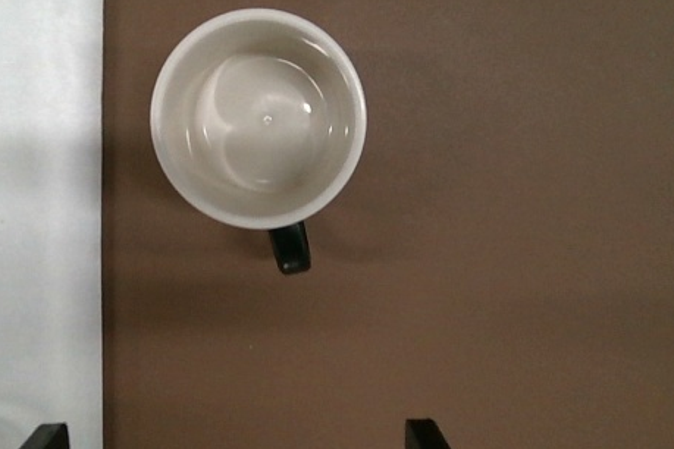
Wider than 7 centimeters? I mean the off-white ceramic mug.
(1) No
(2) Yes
2
